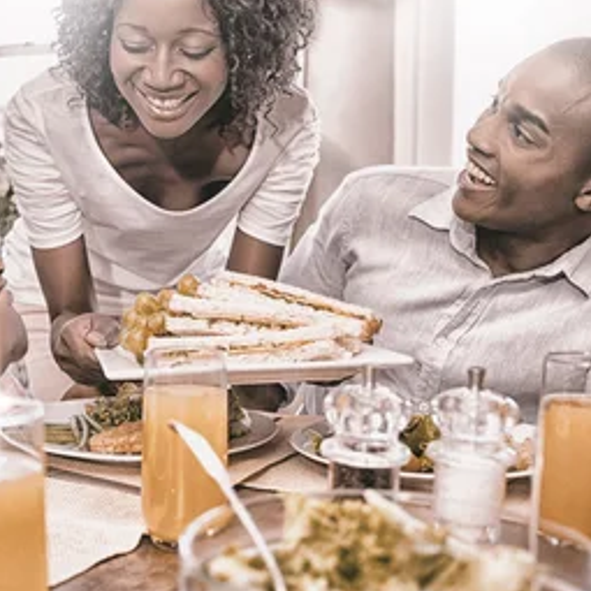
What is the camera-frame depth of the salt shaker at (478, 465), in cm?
94.3
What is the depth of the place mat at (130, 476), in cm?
128.0
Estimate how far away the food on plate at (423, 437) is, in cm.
125.2
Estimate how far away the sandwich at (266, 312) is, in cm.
150.6
